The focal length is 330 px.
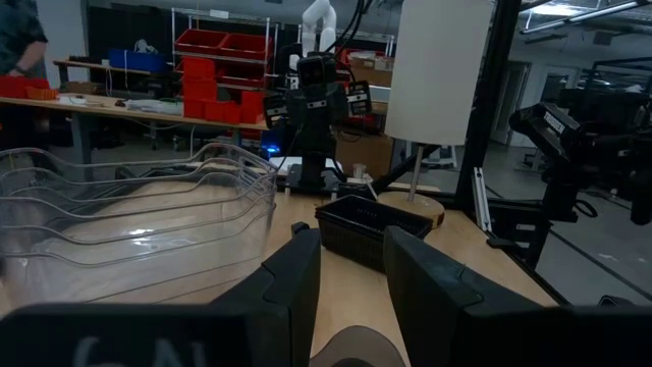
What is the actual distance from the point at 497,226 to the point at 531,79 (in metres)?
5.214

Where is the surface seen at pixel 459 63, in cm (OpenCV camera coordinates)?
(23.5, -22.2, 58.7)

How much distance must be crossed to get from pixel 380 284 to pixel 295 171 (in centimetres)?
43.8

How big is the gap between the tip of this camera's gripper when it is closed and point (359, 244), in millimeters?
375

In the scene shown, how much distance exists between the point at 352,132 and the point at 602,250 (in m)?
2.446

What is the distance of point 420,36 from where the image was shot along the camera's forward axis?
1.938 feet

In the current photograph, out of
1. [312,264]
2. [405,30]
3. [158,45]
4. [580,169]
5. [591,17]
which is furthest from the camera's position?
[591,17]

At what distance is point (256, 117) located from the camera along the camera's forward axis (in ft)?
7.240

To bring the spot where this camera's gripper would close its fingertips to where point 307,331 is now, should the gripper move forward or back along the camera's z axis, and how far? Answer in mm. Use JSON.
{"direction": "back", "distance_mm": 32}

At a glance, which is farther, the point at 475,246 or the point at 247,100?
the point at 247,100

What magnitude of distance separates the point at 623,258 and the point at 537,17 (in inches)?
147.41

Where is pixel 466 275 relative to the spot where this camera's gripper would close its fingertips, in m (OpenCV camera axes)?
(0.020, 0.000, -0.038)

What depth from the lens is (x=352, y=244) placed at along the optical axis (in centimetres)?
48.5

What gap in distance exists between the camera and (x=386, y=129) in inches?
26.63

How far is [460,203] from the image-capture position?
0.795 metres

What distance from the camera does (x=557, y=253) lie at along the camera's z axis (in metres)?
2.738

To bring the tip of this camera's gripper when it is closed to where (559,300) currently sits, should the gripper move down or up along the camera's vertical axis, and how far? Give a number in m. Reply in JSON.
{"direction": "down", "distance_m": 0.140}

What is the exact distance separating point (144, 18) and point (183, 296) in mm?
4654

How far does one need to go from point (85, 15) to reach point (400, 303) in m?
5.255

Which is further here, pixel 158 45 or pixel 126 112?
pixel 158 45

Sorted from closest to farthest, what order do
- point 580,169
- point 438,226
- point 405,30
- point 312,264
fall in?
point 312,264, point 405,30, point 438,226, point 580,169

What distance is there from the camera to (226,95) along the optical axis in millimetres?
2230

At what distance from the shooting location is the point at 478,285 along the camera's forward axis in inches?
2.63

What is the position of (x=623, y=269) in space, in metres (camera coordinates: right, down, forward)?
(2.296, 0.637, 2.534)

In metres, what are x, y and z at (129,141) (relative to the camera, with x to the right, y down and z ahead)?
(-2.202, -0.514, 3.631)

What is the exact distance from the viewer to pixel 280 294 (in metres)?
0.062

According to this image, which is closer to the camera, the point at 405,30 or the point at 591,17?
the point at 405,30
